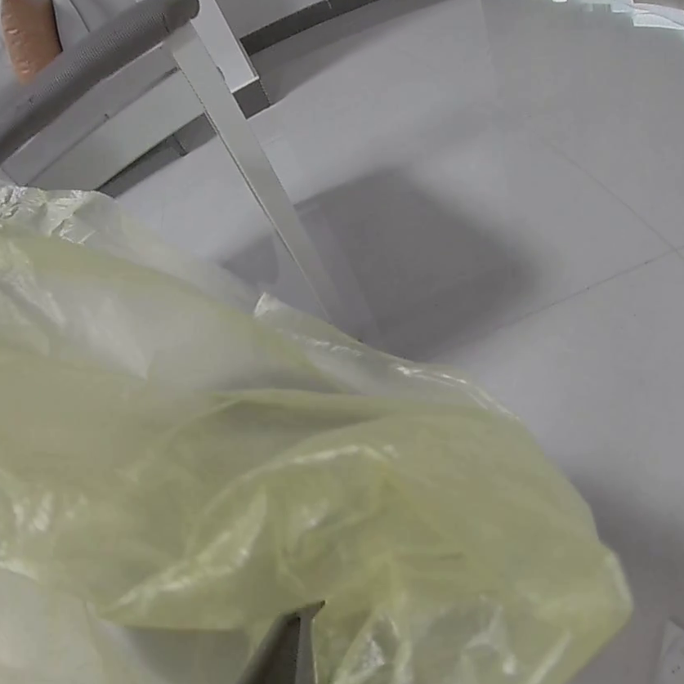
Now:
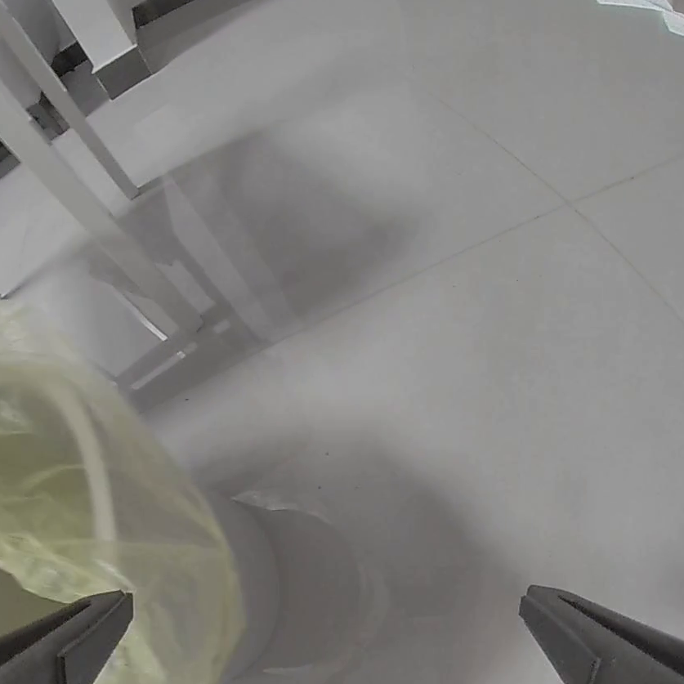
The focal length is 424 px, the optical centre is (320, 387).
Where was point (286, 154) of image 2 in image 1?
[418, 192]
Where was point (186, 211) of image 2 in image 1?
[328, 238]
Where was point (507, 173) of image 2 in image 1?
[618, 219]
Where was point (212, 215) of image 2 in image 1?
[355, 243]
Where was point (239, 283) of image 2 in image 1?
[388, 305]
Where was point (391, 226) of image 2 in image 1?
[523, 263]
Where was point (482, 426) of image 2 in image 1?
[609, 435]
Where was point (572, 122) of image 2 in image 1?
[671, 172]
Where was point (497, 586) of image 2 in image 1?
[622, 565]
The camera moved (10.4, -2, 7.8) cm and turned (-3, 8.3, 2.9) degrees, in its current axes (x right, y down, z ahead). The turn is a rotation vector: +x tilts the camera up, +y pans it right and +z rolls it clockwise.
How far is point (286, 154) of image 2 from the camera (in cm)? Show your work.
Match in image 1: (418, 192)
Lens distortion: too large to triangulate
Estimated depth ≈ 60.4 cm
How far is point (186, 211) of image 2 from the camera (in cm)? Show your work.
Match in image 1: (328, 238)
Lens distortion: too large to triangulate
Estimated depth ≈ 61.0 cm
